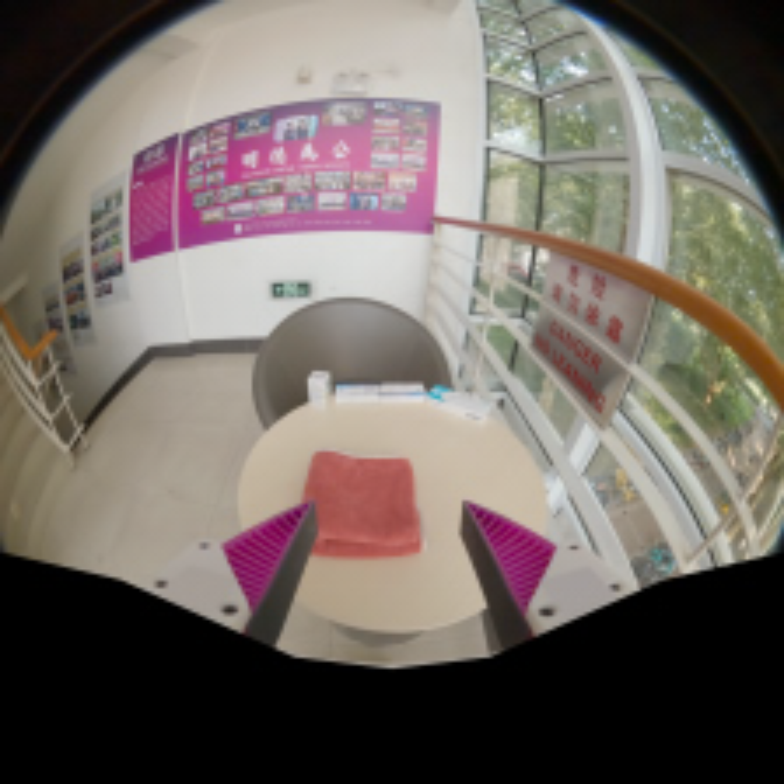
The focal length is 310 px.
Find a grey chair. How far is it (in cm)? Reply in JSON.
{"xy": [348, 348], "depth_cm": 135.0}
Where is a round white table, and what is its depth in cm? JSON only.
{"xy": [281, 456], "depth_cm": 57.7}
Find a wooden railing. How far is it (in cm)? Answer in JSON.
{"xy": [628, 267], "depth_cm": 40.6}
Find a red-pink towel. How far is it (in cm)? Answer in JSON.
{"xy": [362, 505], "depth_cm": 45.3}
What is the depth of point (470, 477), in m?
0.56
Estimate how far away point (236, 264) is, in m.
2.18
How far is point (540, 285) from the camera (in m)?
2.55
